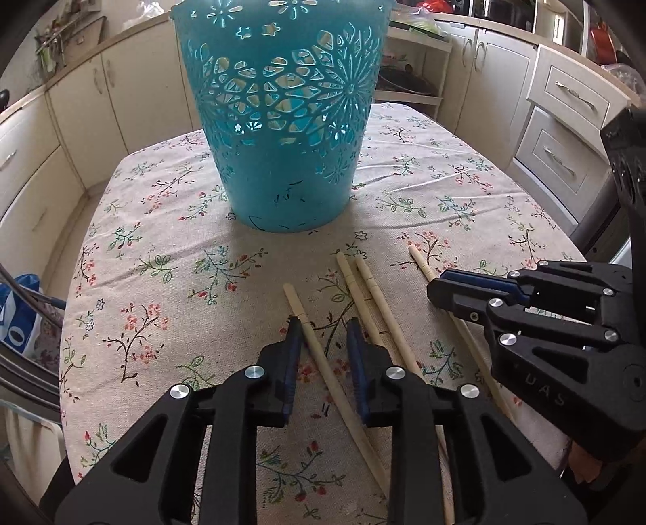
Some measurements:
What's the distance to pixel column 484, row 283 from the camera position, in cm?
11.5 centimetres

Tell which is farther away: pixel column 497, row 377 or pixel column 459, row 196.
pixel column 459, row 196

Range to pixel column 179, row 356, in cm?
11.4 centimetres

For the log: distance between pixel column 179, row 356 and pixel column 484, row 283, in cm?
17.2 centimetres

